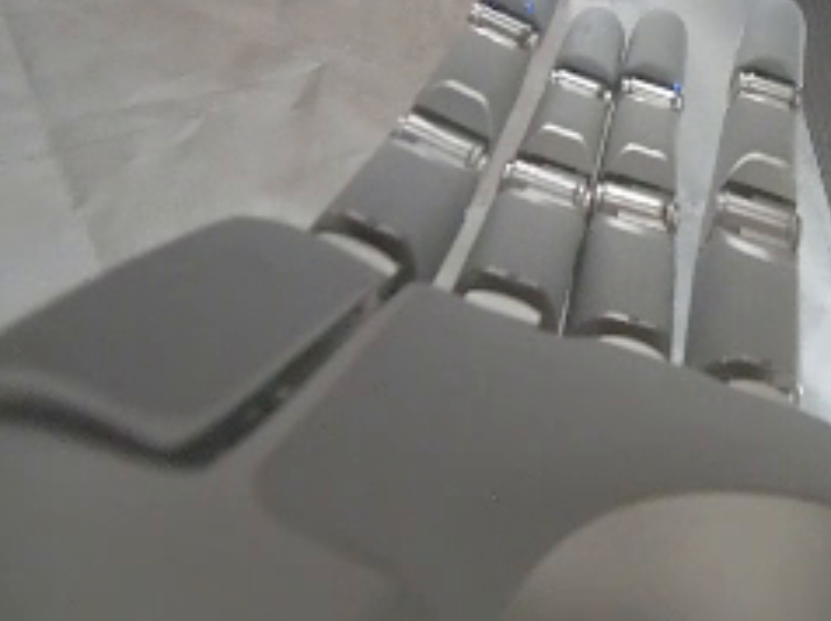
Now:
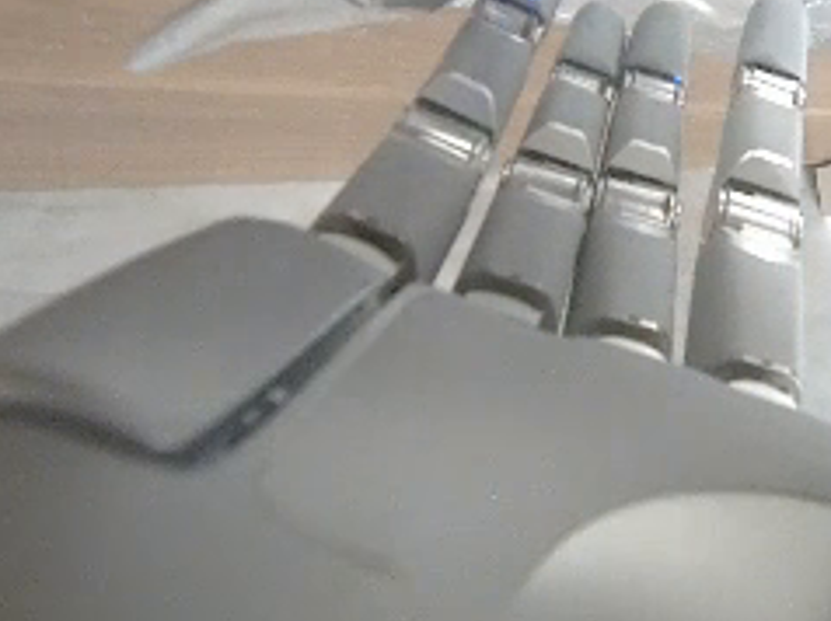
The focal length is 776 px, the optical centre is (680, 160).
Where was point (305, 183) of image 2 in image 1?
out of view
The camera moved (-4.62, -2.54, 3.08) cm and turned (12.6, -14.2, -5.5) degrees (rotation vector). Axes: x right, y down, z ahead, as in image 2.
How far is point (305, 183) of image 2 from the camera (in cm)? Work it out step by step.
Match in image 1: out of view, so can't triangulate
Depth ≈ 41.7 cm
